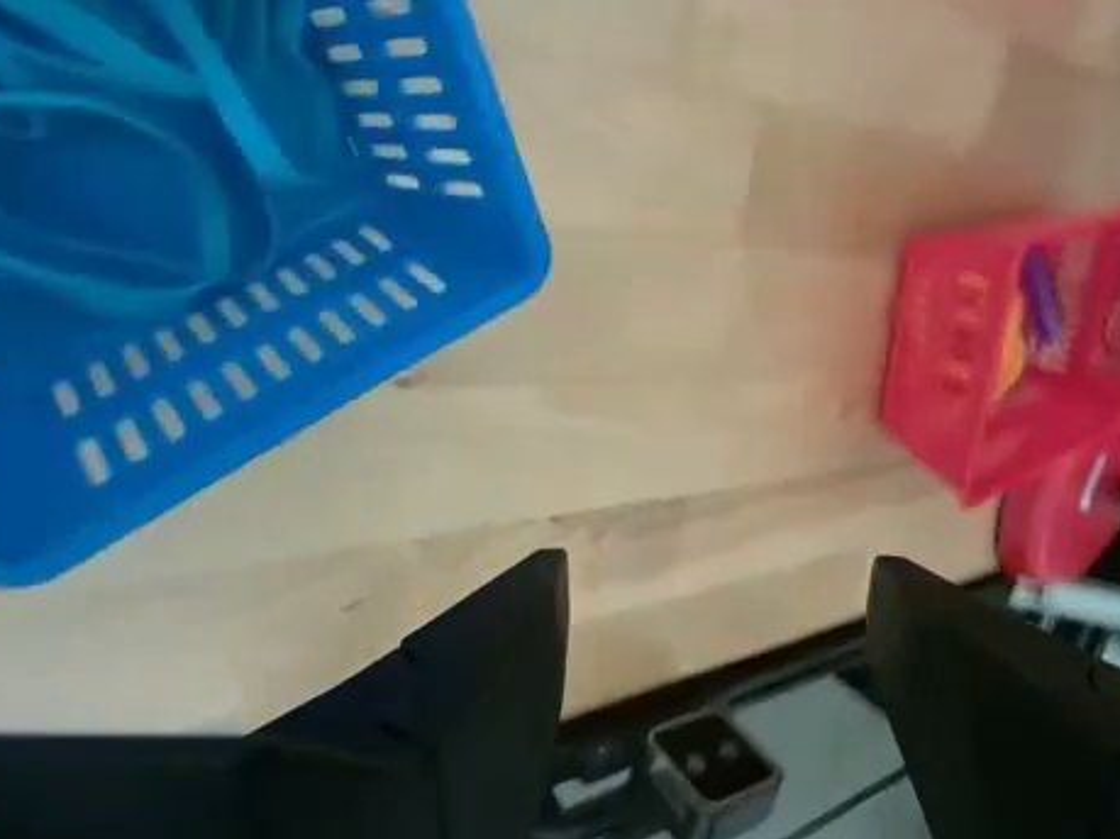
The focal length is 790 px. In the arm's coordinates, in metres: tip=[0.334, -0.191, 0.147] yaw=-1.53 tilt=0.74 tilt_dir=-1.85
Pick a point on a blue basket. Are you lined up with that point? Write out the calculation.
Blue basket: pixel (142, 269)
Where the gripper would land if lowered straight down: (289, 282)
Error right in the image ≈ -0.035 m
Error up in the image ≈ 0.016 m
Image right, in the arm's axes = (cos(yaw), sin(yaw)) = (cos(-1.53), sin(-1.53)) = (0.041, -0.999)
Image up, in the arm's axes = (-sin(yaw), cos(yaw)) = (0.999, 0.041)
Move = error right × image right + error up × image up = -0.035 × (0.041, -0.999) + 0.016 × (0.999, 0.041) = (0.015, 0.036) m
New position = tip + move = (0.334, -0.191) + (0.015, 0.036) = (0.349, -0.155) m
Distance to move = √(0.015² + 0.036²) = 0.039 m
Lined up (within 0.02 m)? 0.039 ≥ 0.02, so no
